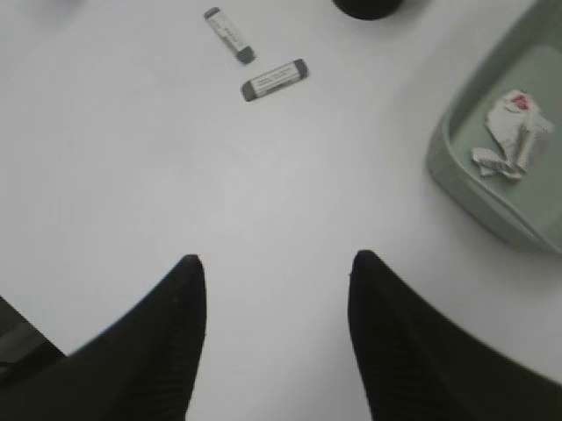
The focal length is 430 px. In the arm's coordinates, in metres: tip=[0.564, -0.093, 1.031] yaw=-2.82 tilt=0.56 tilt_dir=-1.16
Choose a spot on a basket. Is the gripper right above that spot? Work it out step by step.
Basket: pixel (473, 193)
Spot straight below the gripper: (289, 260)
Gap right in the image ≈ 0.134 m
Gap up in the image ≈ 0.049 m
Image right, in the arm's axes = (cos(yaw), sin(yaw)) = (cos(-2.82), sin(-2.82)) = (-0.949, -0.316)
Image up, in the arm's axes = (-sin(yaw), cos(yaw)) = (0.316, -0.949)
Move = gap right × image right + gap up × image up = 0.134 × (-0.949, -0.316) + 0.049 × (0.316, -0.949) = (-0.112, -0.089) m
Goal = tip + move = (0.564, -0.093) + (-0.112, -0.089) = (0.452, -0.182) m
Distance to move = √((-0.112)² + (-0.089)²) = 0.143 m
Lined up (within 0.02 m)? 0.143 ≥ 0.02, so no
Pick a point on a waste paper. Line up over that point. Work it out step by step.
Waste paper: pixel (512, 134)
Spot straight below the gripper: (289, 260)
Gap right in the image ≈ 0.195 m
Gap up in the image ≈ 0.109 m
Image right, in the arm's axes = (cos(yaw), sin(yaw)) = (cos(-2.82), sin(-2.82)) = (-0.949, -0.316)
Image up, in the arm's axes = (-sin(yaw), cos(yaw)) = (0.316, -0.949)
Move = gap right × image right + gap up × image up = 0.195 × (-0.949, -0.316) + 0.109 × (0.316, -0.949) = (-0.151, -0.165) m
Goal = tip + move = (0.564, -0.093) + (-0.151, -0.165) = (0.413, -0.258) m
Distance to move = √((-0.151)² + (-0.165)²) = 0.224 m
Lined up to begin with (within 0.02 m)? 0.224 ≥ 0.02, so no
